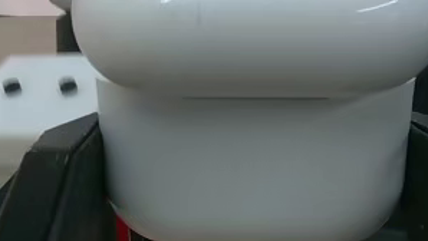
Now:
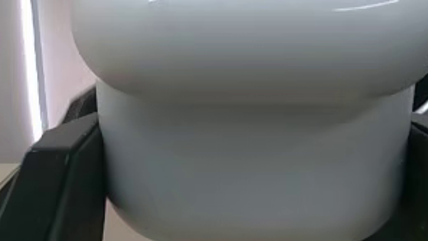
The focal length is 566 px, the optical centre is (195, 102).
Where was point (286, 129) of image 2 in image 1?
moved
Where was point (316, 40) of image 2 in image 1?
moved
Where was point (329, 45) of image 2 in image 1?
moved
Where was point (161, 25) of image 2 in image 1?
moved
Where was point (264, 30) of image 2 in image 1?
moved
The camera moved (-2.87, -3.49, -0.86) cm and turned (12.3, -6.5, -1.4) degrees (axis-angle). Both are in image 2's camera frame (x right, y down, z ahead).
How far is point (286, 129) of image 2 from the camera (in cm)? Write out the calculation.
Match in image 1: it moved, so can't triangulate
Estimated depth ≈ 8.7 cm
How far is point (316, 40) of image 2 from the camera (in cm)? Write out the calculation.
Match in image 1: it moved, so can't triangulate
Estimated depth ≈ 7.3 cm
